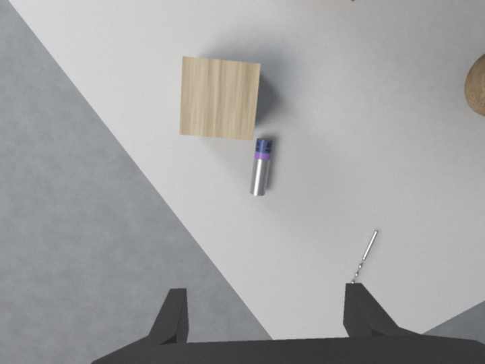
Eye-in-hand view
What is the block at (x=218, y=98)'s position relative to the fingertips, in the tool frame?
Left: 2.0cm; up: 6.3cm; forward: 15.4cm

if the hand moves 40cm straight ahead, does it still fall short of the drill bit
No

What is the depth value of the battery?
30.0cm

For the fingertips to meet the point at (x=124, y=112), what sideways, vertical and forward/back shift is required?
Left: 10.2cm; up: 4.9cm; forward: 20.8cm

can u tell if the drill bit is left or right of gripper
Right

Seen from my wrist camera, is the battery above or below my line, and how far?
Up: 0.4cm

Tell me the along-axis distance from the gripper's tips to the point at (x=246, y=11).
20.6cm

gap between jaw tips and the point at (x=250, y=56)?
22.7cm

